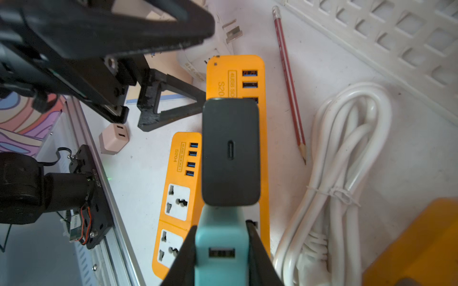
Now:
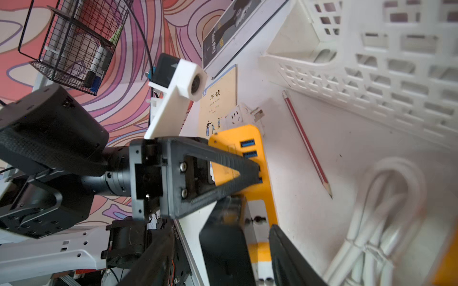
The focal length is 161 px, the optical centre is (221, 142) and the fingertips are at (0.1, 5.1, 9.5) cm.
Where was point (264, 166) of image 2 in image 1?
[263, 99]
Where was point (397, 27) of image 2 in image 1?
out of view
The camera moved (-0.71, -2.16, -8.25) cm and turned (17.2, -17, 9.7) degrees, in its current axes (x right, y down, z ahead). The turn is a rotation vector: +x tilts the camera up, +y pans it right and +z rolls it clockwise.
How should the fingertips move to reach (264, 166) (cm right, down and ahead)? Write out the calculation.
Match in image 1: (263, 99)
Lens distortion: small
Corrected for the turn = (263, 99) rotated by (-17.2, 17, -9.7) degrees = (312, 135)
Parallax in x = 312 − 264 = 48 px
Pixels from centre = 312 − 221 = 91 px
Depth = (focal length × move right − pixels from centre × move ahead) ÷ parallax = (161 × (-0.71) − 91 × (-8.25)) ÷ 48 = (-114.31 − (-750.75)) ÷ 48 = 636.44 ÷ 48 = 13.3 cm
Right of the camera ≈ 3.6 cm
Down from the camera ≈ 1.8 cm
From the fingertips = (right, down, depth) − fingertips = (3.6, 1.8, 13.3) − (0.1, 5.1, 9.5) = (3.5, -3.3, 3.8) cm
Between the fingers? no
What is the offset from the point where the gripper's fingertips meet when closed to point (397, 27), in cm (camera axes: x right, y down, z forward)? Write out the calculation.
Match in image 1: out of view, so can't triangulate
Depth ≈ 8.9 cm
Right of the camera ≈ 9.8 cm
Down from the camera ≈ -6.0 cm
From the fingertips = (right, down, depth) − fingertips = (9.8, -6.0, 8.9) − (0.1, 5.1, 9.5) = (9.7, -11.1, -0.6) cm
Between the fingers? no
